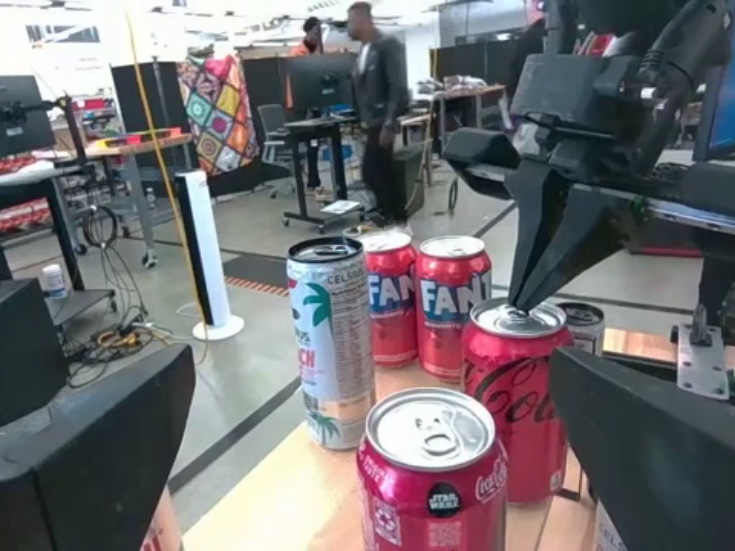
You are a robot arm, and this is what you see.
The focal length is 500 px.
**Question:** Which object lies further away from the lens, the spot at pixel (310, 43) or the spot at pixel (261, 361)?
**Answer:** the spot at pixel (310, 43)

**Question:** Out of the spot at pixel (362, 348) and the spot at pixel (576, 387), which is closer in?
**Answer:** the spot at pixel (576, 387)

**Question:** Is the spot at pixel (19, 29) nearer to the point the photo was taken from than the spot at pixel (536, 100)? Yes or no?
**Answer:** no

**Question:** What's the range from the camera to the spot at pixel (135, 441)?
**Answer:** 7.8 centimeters

